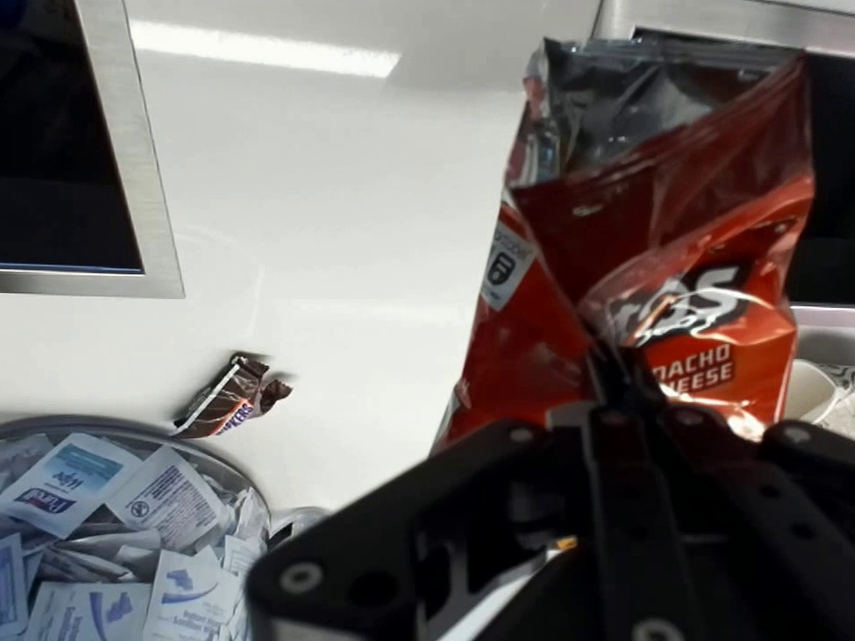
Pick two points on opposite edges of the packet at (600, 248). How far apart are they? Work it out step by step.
Actual size ≈ 6.9 cm
Opposite edges: (493, 236), (788, 271)
Size in pixels = sqrt((788 - 493)^2 + (271 - 236)^2) = 297 px
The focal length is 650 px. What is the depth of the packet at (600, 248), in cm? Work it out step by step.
Depth = focal length * actual size / size in pixels = 650 * 6.9 / 297 = 15.1 cm
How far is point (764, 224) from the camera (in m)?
0.148
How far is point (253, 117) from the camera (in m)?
0.285
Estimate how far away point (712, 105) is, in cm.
14.5
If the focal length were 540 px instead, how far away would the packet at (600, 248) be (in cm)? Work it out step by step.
Depth = focal length * actual size / size in pixels = 540 * 6.9 / 297 = 12.5 cm
